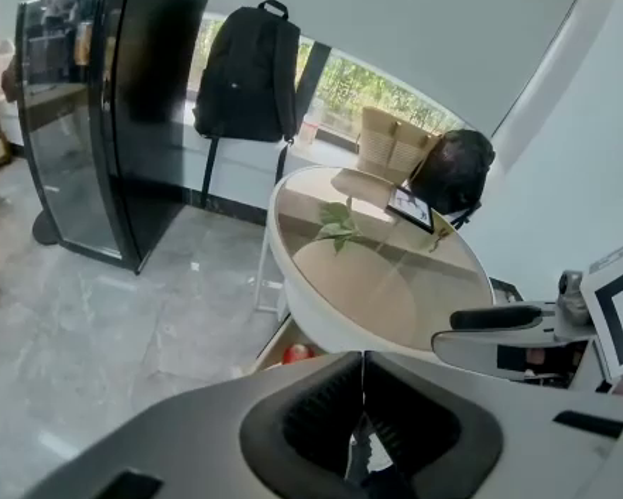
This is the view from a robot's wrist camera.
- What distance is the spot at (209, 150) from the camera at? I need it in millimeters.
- The depth is 728 millimeters.
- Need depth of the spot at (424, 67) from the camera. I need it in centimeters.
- It's about 67.4 centimeters away.
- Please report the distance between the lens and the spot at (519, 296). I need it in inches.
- Estimated at 49.4 inches.
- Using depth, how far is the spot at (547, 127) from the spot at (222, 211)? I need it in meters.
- About 1.605 meters apart.
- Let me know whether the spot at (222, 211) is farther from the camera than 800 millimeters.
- Yep.
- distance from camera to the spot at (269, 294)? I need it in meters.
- About 0.832 meters from the camera.
